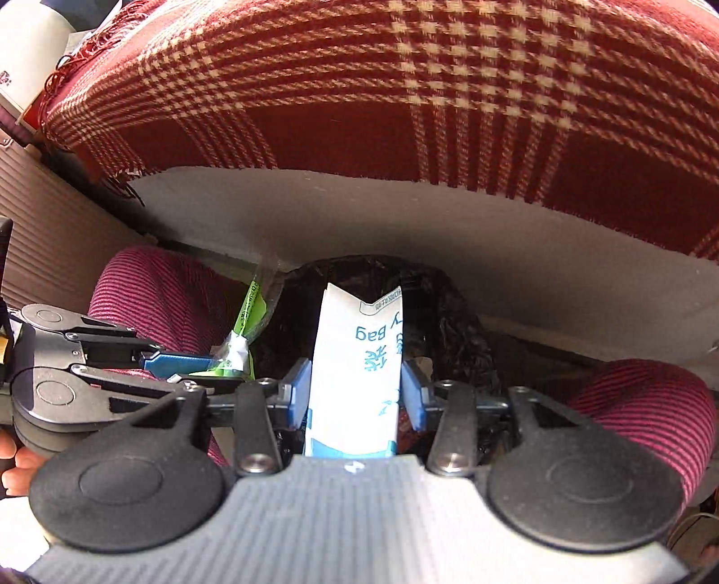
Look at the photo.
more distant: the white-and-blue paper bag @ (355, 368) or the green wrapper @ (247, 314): the green wrapper
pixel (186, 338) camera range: 336 millimetres
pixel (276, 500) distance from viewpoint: 47 millimetres
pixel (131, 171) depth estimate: 336 millimetres
